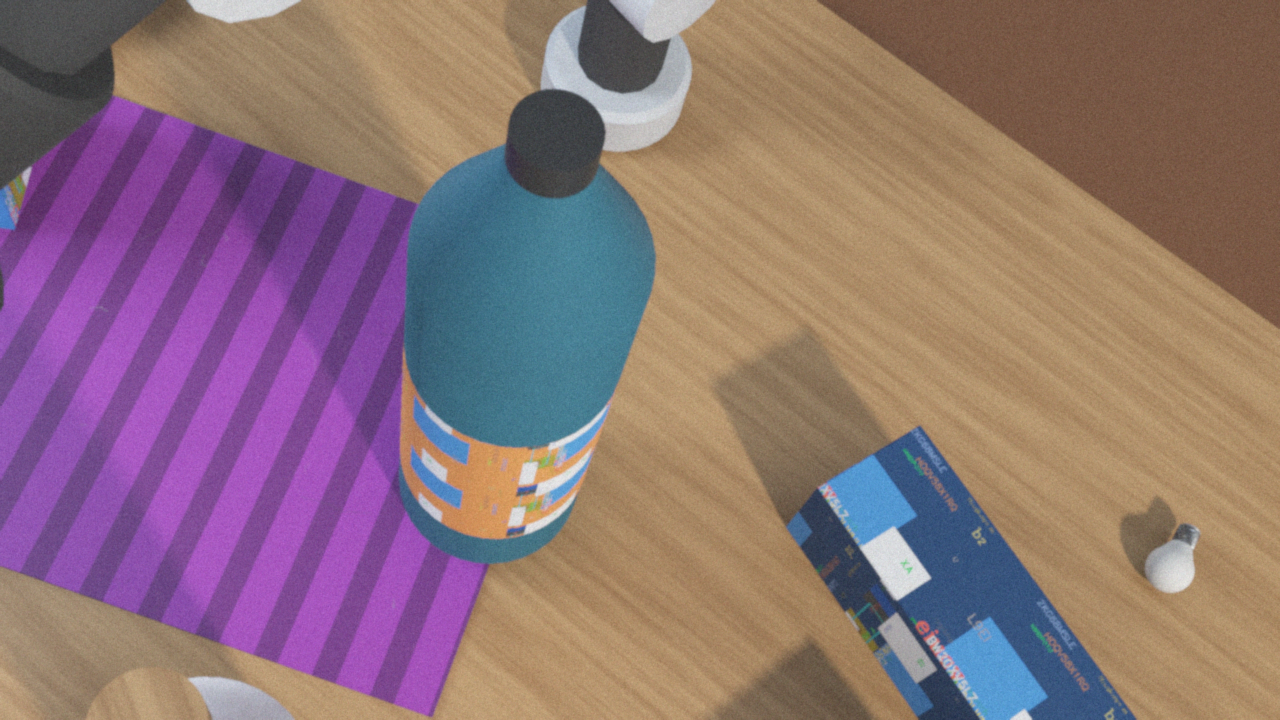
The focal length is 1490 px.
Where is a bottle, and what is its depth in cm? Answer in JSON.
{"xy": [517, 331], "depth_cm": 49.7}
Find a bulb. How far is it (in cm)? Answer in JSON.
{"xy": [1173, 561], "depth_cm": 75.0}
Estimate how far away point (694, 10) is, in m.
0.741
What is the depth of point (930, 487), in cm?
70.3
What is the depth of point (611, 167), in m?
0.822
